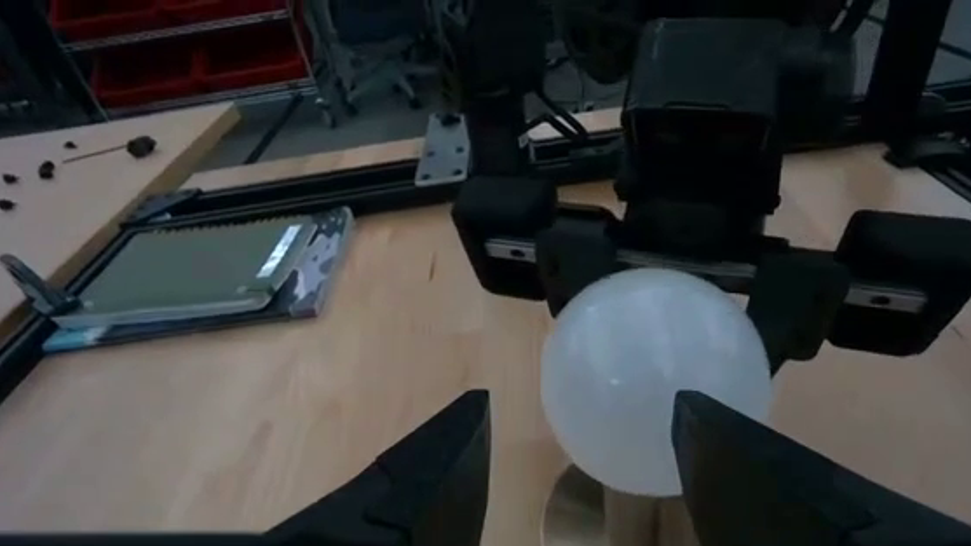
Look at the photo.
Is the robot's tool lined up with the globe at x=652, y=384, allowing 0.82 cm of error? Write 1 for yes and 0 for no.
0
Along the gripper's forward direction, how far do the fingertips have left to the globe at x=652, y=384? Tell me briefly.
Looking down the gripper's axis, the fingertips are behind the globe at x=652, y=384 by 1.1 in.
